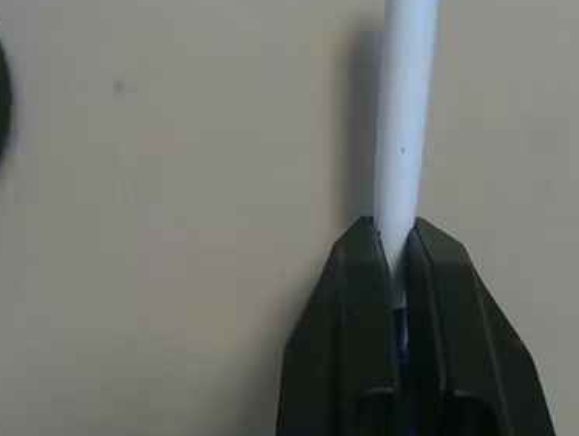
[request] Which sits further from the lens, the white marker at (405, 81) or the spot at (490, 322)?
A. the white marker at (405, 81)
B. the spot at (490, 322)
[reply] A.
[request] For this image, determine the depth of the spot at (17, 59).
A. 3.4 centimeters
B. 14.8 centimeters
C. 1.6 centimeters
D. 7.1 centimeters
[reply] B.
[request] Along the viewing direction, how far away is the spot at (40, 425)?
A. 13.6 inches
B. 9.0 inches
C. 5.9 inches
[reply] C.
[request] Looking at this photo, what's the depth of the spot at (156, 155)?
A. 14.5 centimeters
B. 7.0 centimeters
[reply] A.
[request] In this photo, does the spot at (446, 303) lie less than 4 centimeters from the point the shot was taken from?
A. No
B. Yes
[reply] A.
